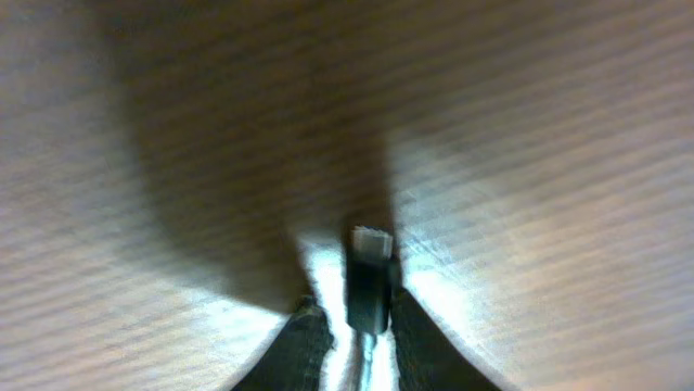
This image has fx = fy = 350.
According to the wrist camera, the charger plug at (370, 269) sits relative to the claw's center line at 1.9 cm up.
The lateral shift required before the jaws line up with the charger plug at (370, 269) is 0.7 cm right.
